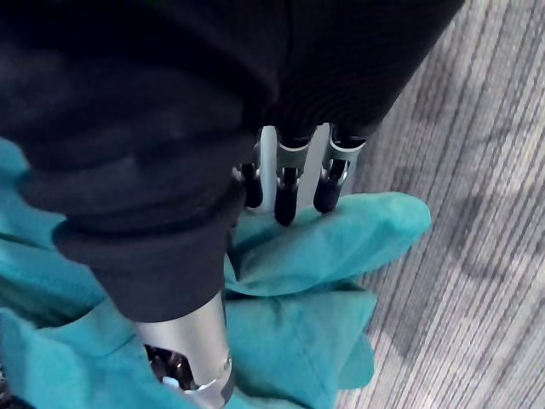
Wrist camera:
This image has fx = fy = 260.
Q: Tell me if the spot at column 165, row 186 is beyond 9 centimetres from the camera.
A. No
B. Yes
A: A. No
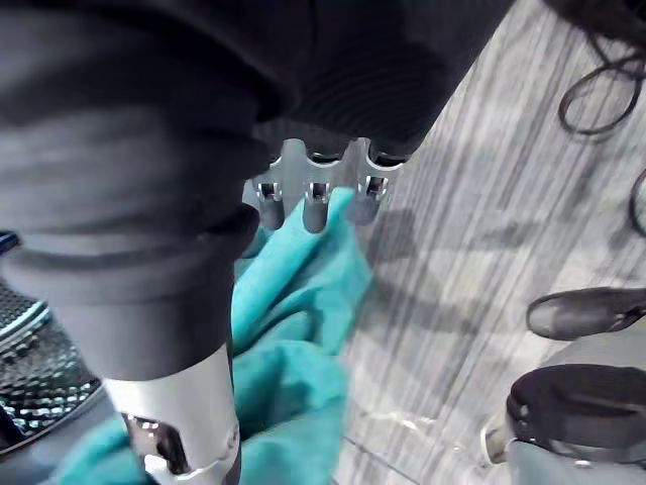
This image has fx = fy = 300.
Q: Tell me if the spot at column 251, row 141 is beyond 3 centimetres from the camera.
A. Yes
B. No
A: A. Yes
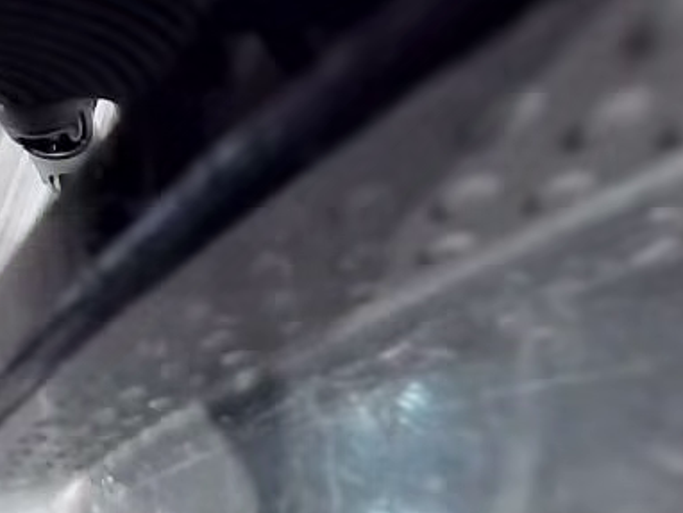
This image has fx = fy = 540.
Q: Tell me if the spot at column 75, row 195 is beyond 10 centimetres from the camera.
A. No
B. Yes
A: A. No
